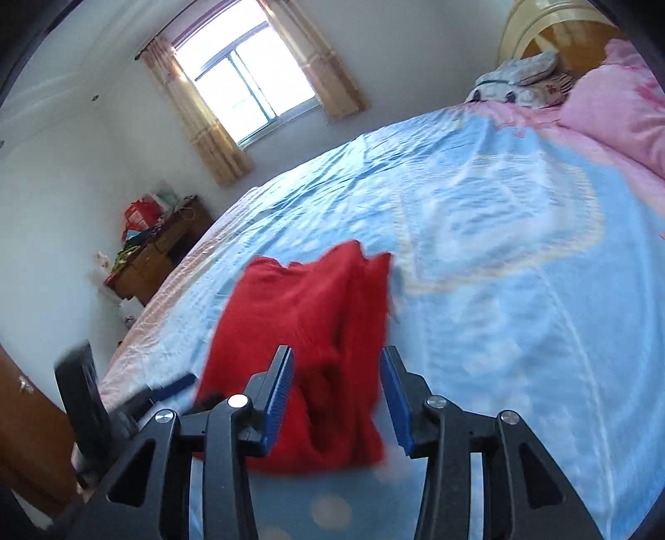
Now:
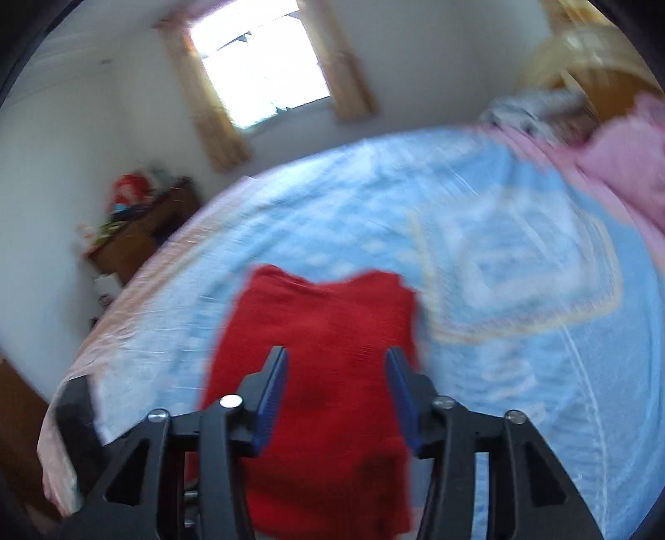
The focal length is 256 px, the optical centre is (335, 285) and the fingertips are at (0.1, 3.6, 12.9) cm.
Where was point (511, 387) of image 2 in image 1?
[483, 327]
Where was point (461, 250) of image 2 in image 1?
[436, 215]
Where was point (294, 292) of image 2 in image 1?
[280, 274]
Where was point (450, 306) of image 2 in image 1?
[423, 264]
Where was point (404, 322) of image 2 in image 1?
[380, 284]
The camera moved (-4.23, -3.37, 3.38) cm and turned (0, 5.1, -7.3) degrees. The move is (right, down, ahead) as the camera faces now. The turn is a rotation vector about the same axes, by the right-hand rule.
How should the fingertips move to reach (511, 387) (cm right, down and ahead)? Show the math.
Same point in image 1: (483, 327)
Lens distortion: too large to triangulate
Estimated depth ≈ 15.3 cm
Right of the camera ≈ 13.8 cm
Down from the camera ≈ 8.0 cm
From the fingertips = (right, down, depth) − fingertips = (13.8, 8.0, 15.3) − (0.1, 3.6, 12.9) = (13.7, 4.4, 2.4) cm
Would the fingertips close on that exact spot? no
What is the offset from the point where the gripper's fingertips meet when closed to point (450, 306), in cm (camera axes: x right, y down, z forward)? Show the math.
Same point in image 1: (423, 264)
Lens distortion: too large to triangulate
Estimated depth ≈ 23.8 cm
Right of the camera ≈ 11.6 cm
Down from the camera ≈ 2.1 cm
From the fingertips = (right, down, depth) − fingertips = (11.6, 2.1, 23.8) − (0.1, 3.6, 12.9) = (11.5, -1.5, 10.9) cm
Would the fingertips close on that exact spot? no
